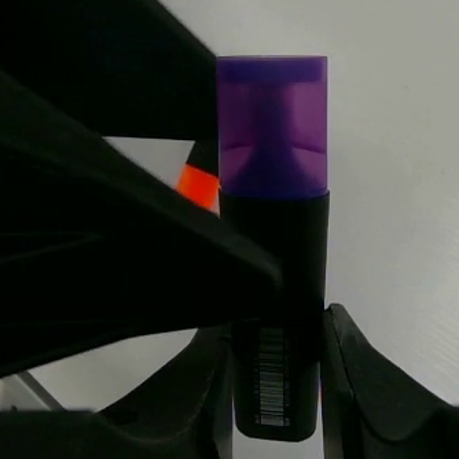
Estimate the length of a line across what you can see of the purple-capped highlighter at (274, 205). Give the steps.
True size ~ 10.0 cm
Edges: (271, 57), (279, 439)
Apparent size = sqrt((279 - 271)**2 + (439 - 57)**2) = 382 px
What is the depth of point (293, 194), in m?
0.129
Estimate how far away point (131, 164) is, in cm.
8.7
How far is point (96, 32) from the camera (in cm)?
13.4
